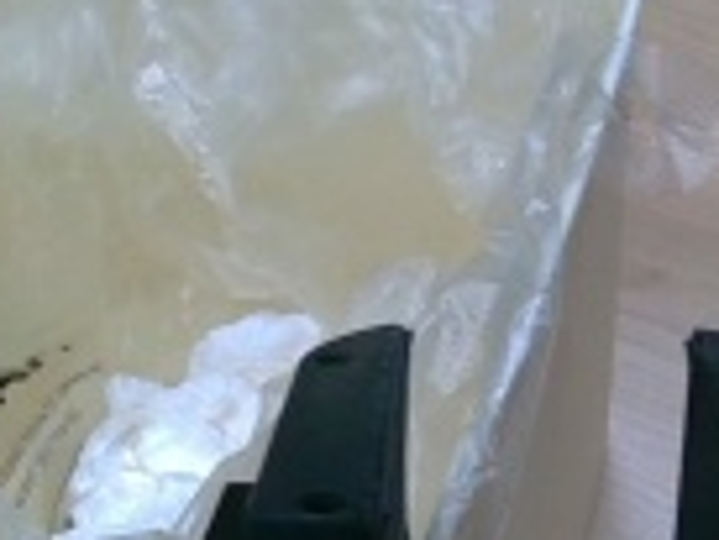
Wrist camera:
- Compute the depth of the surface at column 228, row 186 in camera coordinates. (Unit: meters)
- It's roughly 0.208 m from the lens.
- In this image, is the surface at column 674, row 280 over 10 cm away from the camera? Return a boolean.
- True
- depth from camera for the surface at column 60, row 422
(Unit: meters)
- It's about 0.259 m away.
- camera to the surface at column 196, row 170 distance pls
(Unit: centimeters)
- It's about 20.9 cm away.
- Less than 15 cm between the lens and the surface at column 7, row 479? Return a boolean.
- False
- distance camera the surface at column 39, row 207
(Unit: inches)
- Estimated at 9.0 in.
